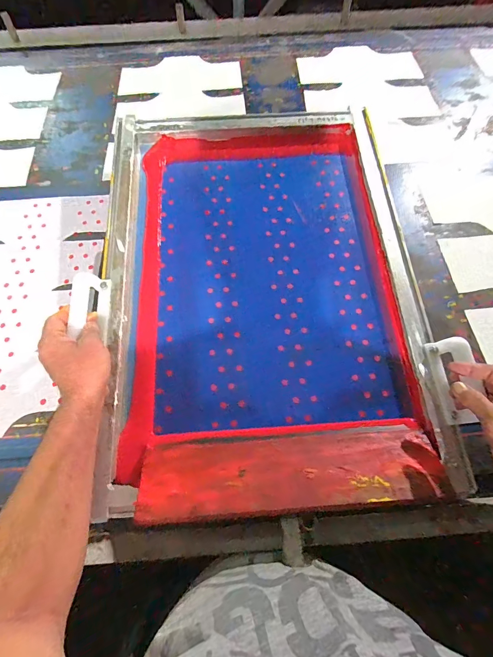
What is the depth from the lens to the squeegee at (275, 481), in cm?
42.6
